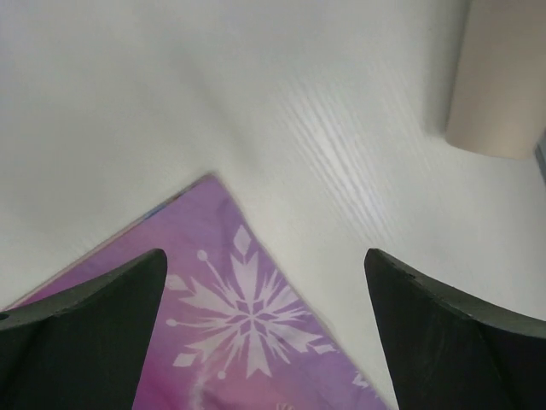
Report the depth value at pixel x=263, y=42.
25.7 centimeters from the camera.
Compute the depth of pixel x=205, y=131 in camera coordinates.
The depth is 27.2 centimeters.
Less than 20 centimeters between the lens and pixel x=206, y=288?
no
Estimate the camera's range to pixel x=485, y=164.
Its depth is about 30.6 centimeters.
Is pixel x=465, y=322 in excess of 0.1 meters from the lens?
no
